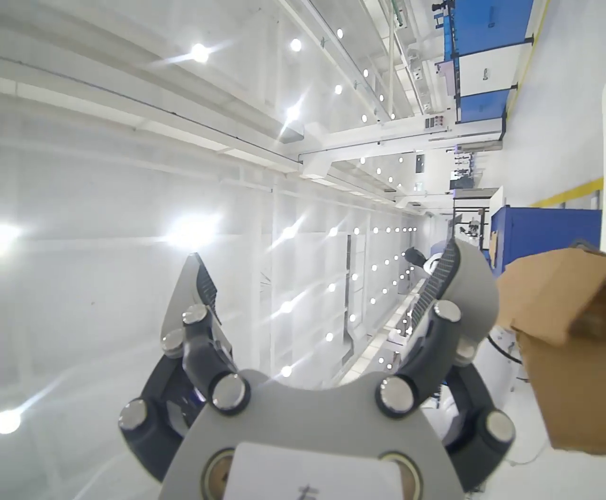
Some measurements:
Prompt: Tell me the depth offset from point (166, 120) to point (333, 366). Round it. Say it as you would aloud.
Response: Nine feet.

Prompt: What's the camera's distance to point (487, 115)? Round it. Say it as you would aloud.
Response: Fourteen feet.

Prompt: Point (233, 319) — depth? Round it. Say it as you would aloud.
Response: Fourteen feet.

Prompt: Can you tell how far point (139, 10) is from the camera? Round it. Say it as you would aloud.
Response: Eight feet.

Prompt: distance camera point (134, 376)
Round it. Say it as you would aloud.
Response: Ten feet.

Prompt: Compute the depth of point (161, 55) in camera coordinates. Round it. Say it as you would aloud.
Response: Nine feet.

